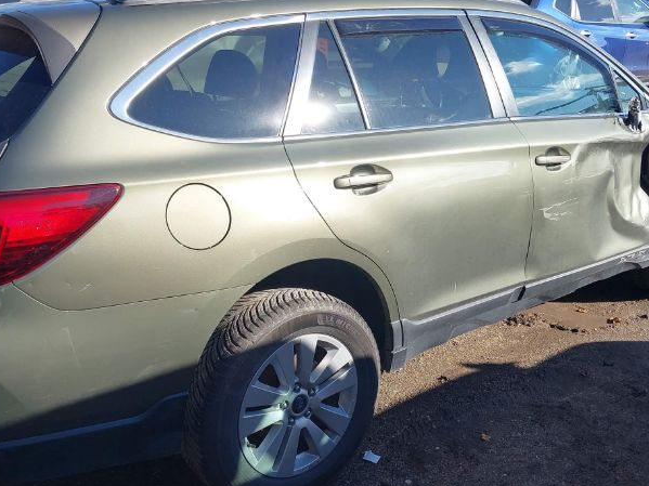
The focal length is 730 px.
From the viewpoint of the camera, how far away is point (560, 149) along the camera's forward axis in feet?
11.6

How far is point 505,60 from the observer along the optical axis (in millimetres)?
3551

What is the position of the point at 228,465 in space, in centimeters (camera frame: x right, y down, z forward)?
(-33, 77, 256)

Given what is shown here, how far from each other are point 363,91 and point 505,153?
2.50 ft

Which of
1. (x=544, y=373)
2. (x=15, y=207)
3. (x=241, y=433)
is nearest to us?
(x=15, y=207)

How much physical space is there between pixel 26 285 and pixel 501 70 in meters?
2.37

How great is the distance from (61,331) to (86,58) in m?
0.88

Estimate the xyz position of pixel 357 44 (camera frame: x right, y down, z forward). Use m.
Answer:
(0.13, -0.82, 3.01)

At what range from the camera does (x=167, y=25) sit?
8.31 ft

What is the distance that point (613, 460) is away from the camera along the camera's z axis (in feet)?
10.2

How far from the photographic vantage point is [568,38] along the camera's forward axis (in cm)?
391

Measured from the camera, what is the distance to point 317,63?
9.39 ft

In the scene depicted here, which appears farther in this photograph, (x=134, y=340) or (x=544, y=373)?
(x=544, y=373)

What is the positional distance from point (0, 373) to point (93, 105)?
86cm

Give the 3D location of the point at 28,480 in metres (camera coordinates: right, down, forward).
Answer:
(-0.92, 0.74, 2.32)

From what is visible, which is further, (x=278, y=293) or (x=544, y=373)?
(x=544, y=373)

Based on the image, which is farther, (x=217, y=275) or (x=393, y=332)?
(x=393, y=332)

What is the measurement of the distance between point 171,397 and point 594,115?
2694mm

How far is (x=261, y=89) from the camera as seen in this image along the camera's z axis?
274 cm

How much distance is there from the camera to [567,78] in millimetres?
3886

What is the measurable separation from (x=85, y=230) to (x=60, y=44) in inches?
25.4

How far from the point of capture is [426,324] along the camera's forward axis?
3.16 metres

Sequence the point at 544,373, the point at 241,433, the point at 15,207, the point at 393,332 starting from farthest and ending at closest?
the point at 544,373, the point at 393,332, the point at 241,433, the point at 15,207
